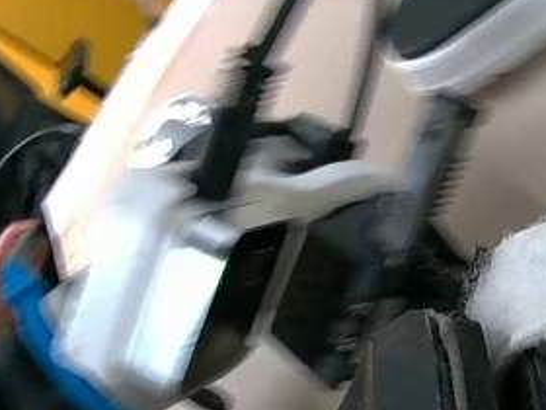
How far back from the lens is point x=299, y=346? 20.3 cm
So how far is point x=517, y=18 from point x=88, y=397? 20.5 cm
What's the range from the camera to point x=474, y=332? 7.1 cm
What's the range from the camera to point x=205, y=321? 16.8 cm
